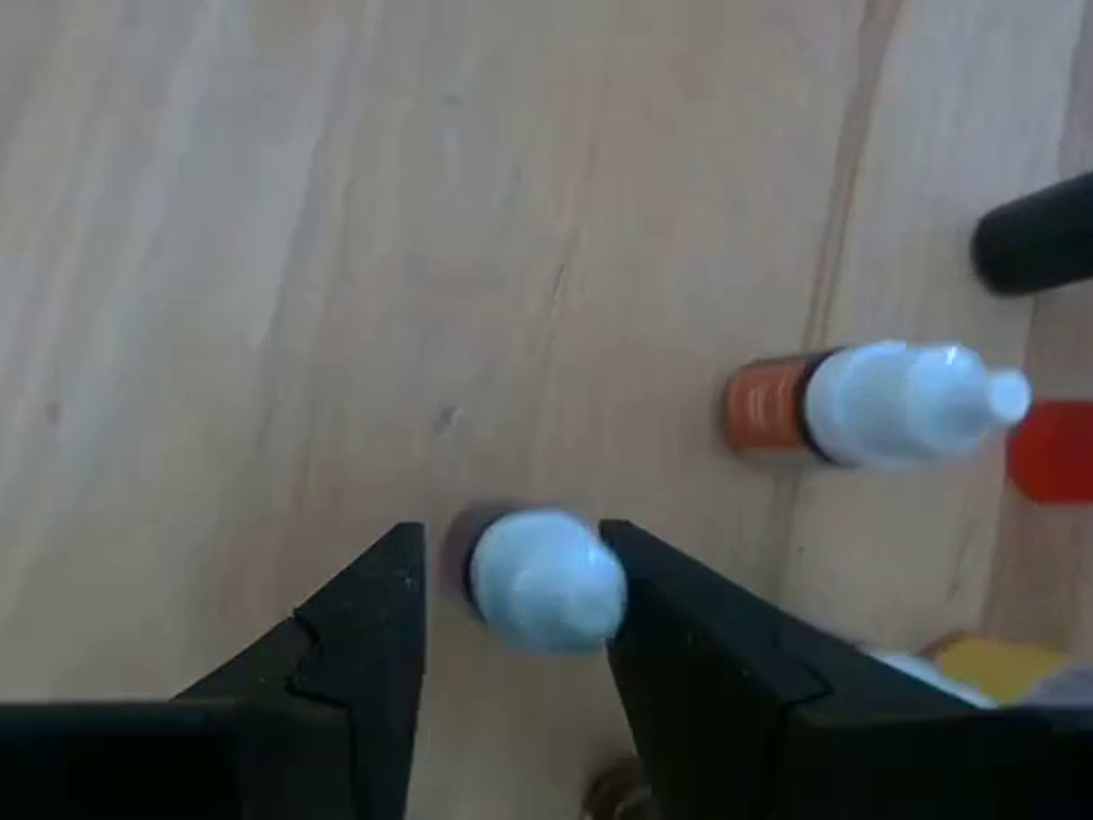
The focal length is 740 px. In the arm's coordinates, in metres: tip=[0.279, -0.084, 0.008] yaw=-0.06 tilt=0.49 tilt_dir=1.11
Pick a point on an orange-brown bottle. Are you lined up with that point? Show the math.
Orange-brown bottle: at (866, 404)
Going straight down, the gripper lands at: (506, 546)
Gap right in the picture ≈ 0.045 m
Gap up in the picture ≈ 0.020 m
Picture right, in the arm's axes = (cos(yaw), sin(yaw)) = (cos(-0.06), sin(-0.06)) = (0.998, -0.060)
Picture up, in the arm's axes = (-sin(yaw), cos(yaw)) = (0.060, 0.998)
Move = gap right × picture right + gap up × picture up = 0.045 × (0.998, -0.060) + 0.020 × (0.060, 0.998) = (0.046, 0.017) m
Target = tip + move = (0.279, -0.084) + (0.046, 0.017) = (0.325, -0.067) m
Distance to move = √(0.046² + 0.017²) = 0.049 m
Lined up (within 0.02 m)? 0.049 ≥ 0.02, so no
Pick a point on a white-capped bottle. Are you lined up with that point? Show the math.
White-capped bottle: at (545, 579)
Going straight down, the gripper lands at: (506, 546)
Gap right in the picture ≈ -0.002 m
Gap up in the picture ≈ -0.002 m
Picture right, in the arm's axes = (cos(yaw), sin(yaw)) = (cos(-0.06), sin(-0.06)) = (0.998, -0.060)
Picture up, in the arm's axes = (-sin(yaw), cos(yaw)) = (0.060, 0.998)
Move = gap right × picture right + gap up × picture up = -0.002 × (0.998, -0.060) + (-0.002) × (0.060, 0.998) = (-0.002, -0.002) m
Target = tip + move = (0.279, -0.084) + (-0.002, -0.002) = (0.277, -0.086) m
Distance to move = √((-0.002)² + (-0.002)²) = 0.003 m
Lined up (within 0.02 m)? 0.003 < 0.02, so yes
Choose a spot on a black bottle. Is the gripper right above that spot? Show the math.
Black bottle: at (1071, 224)
Going straight down, the gripper lands at: (506, 546)
Gap right in the picture ≈ 0.098 m
Gap up in the picture ≈ 0.053 m
Picture right, in the arm's axes = (cos(yaw), sin(yaw)) = (cos(-0.06), sin(-0.06)) = (0.998, -0.060)
Picture up, in the arm's axes = (-sin(yaw), cos(yaw)) = (0.060, 0.998)
Move = gap right × picture right + gap up × picture up = 0.098 × (0.998, -0.060) + 0.053 × (0.060, 0.998) = (0.101, 0.047) m
Target = tip + move = (0.279, -0.084) + (0.101, 0.047) = (0.380, -0.037) m
Distance to move = √(0.101² + 0.047²) = 0.111 m
Lined up (within 0.02 m)? 0.111 ≥ 0.02, so no
